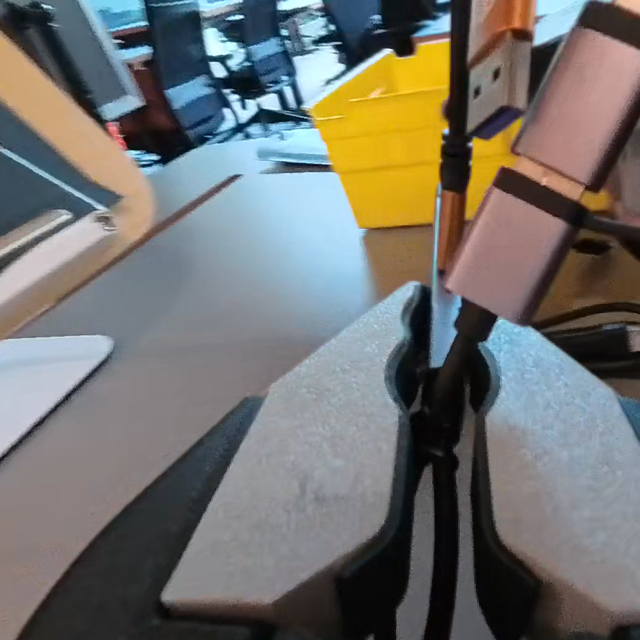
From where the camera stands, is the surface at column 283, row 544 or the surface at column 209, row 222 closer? the surface at column 283, row 544
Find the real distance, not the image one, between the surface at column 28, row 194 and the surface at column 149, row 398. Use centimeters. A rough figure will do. 13 cm
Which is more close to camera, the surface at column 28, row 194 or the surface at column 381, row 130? the surface at column 28, row 194
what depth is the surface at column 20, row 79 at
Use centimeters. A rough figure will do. 39 cm
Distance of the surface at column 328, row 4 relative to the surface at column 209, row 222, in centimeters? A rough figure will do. 179 cm
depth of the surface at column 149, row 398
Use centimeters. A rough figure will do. 36 cm
